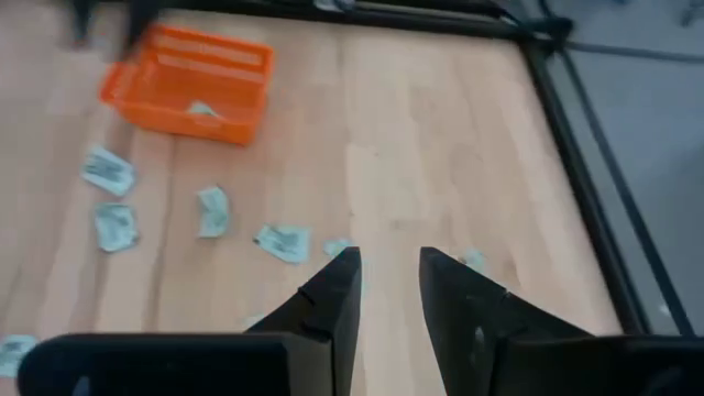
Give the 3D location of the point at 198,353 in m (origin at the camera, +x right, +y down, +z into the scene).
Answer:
(-0.016, 0.015, 0.035)

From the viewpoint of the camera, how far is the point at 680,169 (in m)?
1.807

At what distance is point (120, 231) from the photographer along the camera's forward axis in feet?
1.114

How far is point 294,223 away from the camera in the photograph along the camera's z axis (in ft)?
1.243

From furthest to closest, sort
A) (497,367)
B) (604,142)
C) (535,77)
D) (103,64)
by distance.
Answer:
(604,142), (535,77), (103,64), (497,367)

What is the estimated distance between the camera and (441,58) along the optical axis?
52.8cm

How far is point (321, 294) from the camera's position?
0.240ft

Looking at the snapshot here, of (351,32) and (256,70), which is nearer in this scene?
(256,70)

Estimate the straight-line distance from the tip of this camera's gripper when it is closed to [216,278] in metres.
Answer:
0.278

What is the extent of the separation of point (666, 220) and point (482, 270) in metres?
1.814

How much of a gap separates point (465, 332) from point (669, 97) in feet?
8.932

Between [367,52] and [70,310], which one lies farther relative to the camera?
[367,52]

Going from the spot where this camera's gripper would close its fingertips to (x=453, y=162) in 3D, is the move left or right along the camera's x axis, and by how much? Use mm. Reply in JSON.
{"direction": "right", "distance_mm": 115}

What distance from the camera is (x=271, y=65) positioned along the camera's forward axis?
0.392 meters

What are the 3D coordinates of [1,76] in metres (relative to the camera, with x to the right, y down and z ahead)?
(-0.382, -0.136, 0.384)

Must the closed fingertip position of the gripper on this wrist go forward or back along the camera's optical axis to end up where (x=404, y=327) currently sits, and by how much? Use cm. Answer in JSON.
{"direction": "forward", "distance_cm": 24.8}

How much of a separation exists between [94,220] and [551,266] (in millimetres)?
493

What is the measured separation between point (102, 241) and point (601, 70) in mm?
2470

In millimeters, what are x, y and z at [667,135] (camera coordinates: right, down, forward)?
(1672, -357, 1895)

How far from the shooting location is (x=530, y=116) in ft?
1.689

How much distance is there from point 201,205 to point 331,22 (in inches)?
12.81

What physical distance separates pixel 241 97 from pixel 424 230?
10.49 inches

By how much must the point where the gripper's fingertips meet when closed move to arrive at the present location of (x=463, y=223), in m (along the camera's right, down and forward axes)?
(0.117, 0.007, 0.310)

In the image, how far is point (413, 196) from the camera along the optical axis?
16.55 inches

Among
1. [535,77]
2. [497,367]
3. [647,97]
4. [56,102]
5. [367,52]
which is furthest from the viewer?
[647,97]

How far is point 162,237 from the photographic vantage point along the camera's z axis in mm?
347

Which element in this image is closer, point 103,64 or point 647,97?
point 103,64
